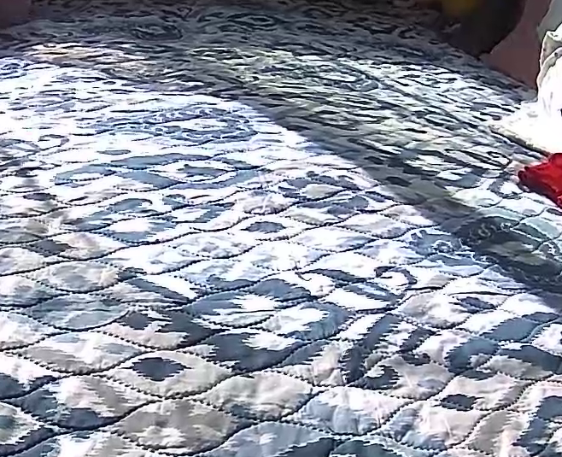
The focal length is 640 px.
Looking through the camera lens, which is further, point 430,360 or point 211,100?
point 211,100

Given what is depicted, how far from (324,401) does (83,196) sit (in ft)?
1.054

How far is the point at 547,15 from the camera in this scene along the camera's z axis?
52.19 inches

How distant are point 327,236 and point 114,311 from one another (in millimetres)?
233

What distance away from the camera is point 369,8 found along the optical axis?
178.8 centimetres

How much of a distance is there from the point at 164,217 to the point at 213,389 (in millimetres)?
225

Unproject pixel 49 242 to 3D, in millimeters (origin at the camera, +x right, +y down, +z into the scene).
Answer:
(-196, 9, 518)

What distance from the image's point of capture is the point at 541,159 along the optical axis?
94.8 cm

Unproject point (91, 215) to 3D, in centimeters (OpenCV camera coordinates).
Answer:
(-17.2, -1.4, 56.8)

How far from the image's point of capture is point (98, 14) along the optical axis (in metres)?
1.392

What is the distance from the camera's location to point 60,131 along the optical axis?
2.433 feet

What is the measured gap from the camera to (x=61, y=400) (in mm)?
365

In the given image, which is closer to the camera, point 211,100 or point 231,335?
point 231,335

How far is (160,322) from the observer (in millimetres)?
451

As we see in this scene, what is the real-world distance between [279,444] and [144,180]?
1.160 feet

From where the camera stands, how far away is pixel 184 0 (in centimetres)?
159.9

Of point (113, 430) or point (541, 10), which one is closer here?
point (113, 430)

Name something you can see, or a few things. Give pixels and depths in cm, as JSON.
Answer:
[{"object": "blue patterned quilt", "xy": [172, 286], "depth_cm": 49.6}]
